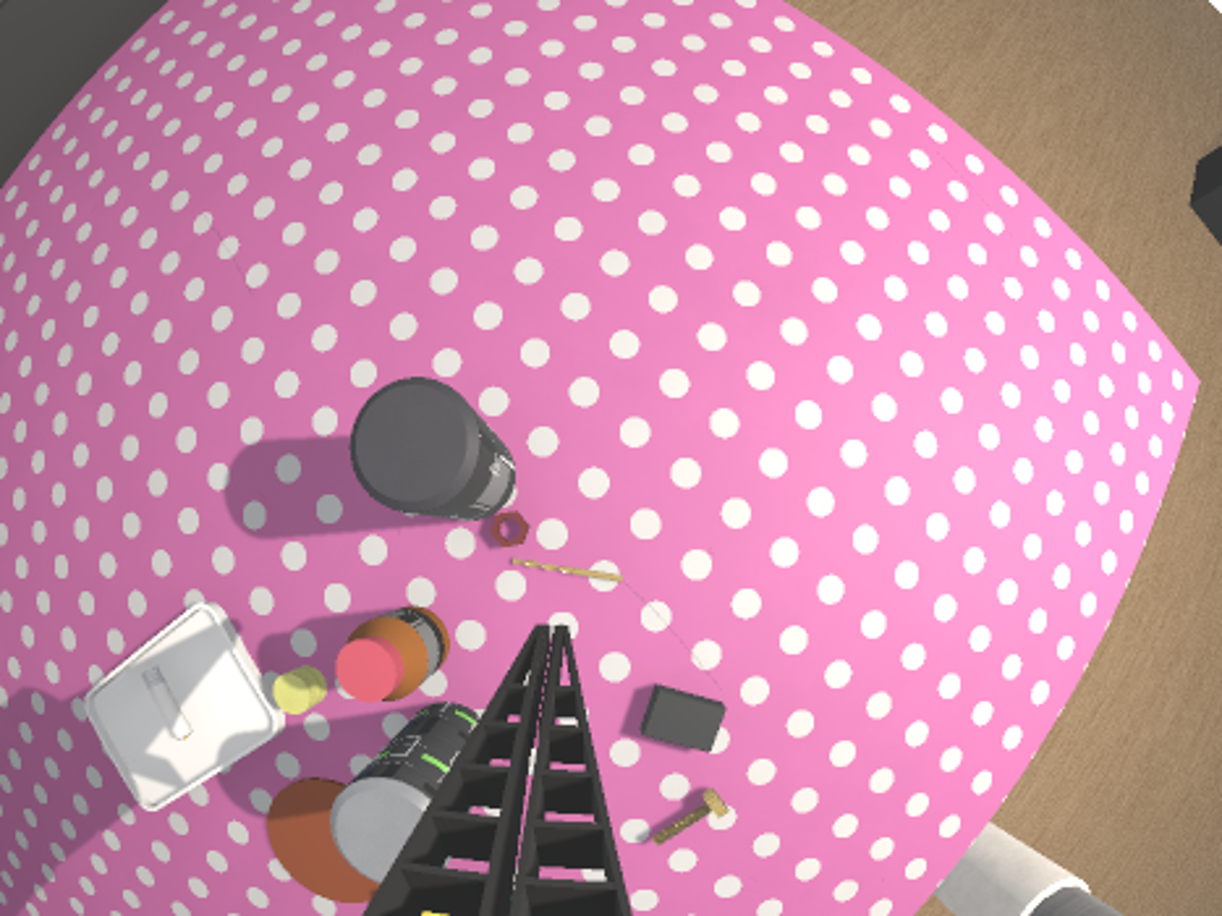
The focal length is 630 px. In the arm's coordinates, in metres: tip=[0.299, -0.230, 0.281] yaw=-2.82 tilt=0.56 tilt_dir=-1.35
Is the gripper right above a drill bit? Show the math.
Drill bit: pixel (566, 569)
Where the gripper would land: (571, 578)
Gap right in the image ≈ -0.003 m
Gap up in the image ≈ 0.006 m
Image right, in the arm's axes = (cos(yaw), sin(yaw)) = (cos(-2.82), sin(-2.82)) = (-0.949, -0.316)
Image up, in the arm's axes = (-sin(yaw), cos(yaw)) = (0.316, -0.949)
Move = gap right × image right + gap up × image up = -0.003 × (-0.949, -0.316) + 0.006 × (0.316, -0.949) = (0.005, -0.005) m
New position = tip + move = (0.299, -0.230) + (0.005, -0.005) = (0.304, -0.235) m
Distance to move = √(0.005² + (-0.005)²) = 0.007 m
Lined up (within 0.02 m)? 0.007 < 0.02, so yes
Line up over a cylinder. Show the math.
Cylinder: pixel (299, 689)
Where the gripper would land: (571, 578)
Gap right in the image ≈ -0.157 m
Gap up in the image ≈ -0.072 m
Image right, in the arm's axes = (cos(yaw), sin(yaw)) = (cos(-2.82), sin(-2.82)) = (-0.949, -0.316)
Image up, in the arm's axes = (-sin(yaw), cos(yaw)) = (0.316, -0.949)
Move = gap right × image right + gap up × image up = -0.157 × (-0.949, -0.316) + (-0.072) × (0.316, -0.949) = (0.126, 0.118) m
New position = tip + move = (0.299, -0.230) + (0.126, 0.118) = (0.425, -0.112) m
Distance to move = √(0.126² + 0.118²) = 0.173 m
Already lined up (within 0.02 m)? 0.173 ≥ 0.02, so no
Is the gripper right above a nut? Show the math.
Nut: pixel (498, 524)
Where the gripper would land: (571, 578)
Gap right in the image ≈ -0.042 m
Gap up in the image ≈ 0.030 m
Image right, in the arm's axes = (cos(yaw), sin(yaw)) = (cos(-2.82), sin(-2.82)) = (-0.949, -0.316)
Image up, in the arm's axes = (-sin(yaw), cos(yaw)) = (0.316, -0.949)
Move = gap right × image right + gap up × image up = -0.042 × (-0.949, -0.316) + 0.030 × (0.316, -0.949) = (0.049, -0.015) m
New position = tip + move = (0.299, -0.230) + (0.049, -0.015) = (0.348, -0.245) m
Distance to move = √(0.049² + (-0.015)²) = 0.051 m
Lined up (within 0.02 m)? 0.051 ≥ 0.02, so no
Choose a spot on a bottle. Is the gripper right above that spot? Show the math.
Bottle: pixel (393, 655)
Where the gripper would land: (571, 578)
Gap right in the image ≈ -0.080 m
Gap up in the image ≈ -0.034 m
Image right, in the arm's axes = (cos(yaw), sin(yaw)) = (cos(-2.82), sin(-2.82)) = (-0.949, -0.316)
Image up, in the arm's axes = (-sin(yaw), cos(yaw)) = (0.316, -0.949)
Move = gap right × image right + gap up × image up = -0.080 × (-0.949, -0.316) + (-0.034) × (0.316, -0.949) = (0.065, 0.058) m
New position = tip + move = (0.299, -0.230) + (0.065, 0.058) = (0.364, -0.172) m
Distance to move = √(0.065² + 0.058²) = 0.087 m
Lined up (within 0.02 m)? 0.087 ≥ 0.02, so no
